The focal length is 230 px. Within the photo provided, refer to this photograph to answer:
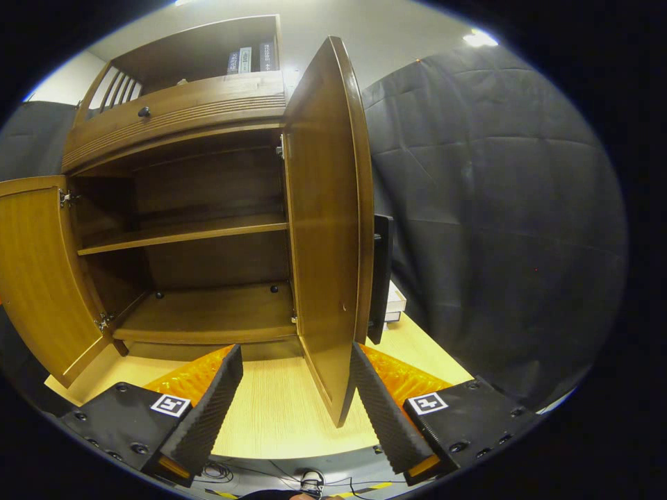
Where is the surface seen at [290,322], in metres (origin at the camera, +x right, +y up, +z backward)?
(-0.091, -0.181, -0.456)

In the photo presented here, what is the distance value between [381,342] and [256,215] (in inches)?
20.21

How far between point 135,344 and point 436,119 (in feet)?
4.73

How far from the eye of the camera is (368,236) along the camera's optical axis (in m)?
0.13

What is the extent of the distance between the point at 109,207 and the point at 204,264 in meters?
0.36

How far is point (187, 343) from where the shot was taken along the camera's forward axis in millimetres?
374

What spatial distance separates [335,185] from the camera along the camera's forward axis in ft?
0.52

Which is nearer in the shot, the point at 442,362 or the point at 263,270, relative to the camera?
the point at 442,362

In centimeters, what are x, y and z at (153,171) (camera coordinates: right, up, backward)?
(-50.9, 27.1, -45.3)

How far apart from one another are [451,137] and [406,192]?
378 mm

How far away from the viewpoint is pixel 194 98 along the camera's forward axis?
25.9 centimetres

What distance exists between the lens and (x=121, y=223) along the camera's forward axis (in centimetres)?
40.6

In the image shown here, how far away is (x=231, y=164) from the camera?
1.721 ft

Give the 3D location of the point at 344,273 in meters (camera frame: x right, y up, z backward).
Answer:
(0.009, -0.019, -0.164)

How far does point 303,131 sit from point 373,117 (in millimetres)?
1152

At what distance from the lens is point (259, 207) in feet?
1.92

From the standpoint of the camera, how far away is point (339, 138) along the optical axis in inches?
5.32

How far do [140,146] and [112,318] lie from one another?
460mm

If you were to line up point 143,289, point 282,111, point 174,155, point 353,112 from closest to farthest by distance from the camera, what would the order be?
point 353,112, point 282,111, point 174,155, point 143,289

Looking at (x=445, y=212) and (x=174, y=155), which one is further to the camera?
(x=445, y=212)

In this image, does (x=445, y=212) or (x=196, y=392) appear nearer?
(x=196, y=392)

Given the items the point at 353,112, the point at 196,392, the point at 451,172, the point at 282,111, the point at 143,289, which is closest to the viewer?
the point at 196,392

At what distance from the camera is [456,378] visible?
15.00 inches
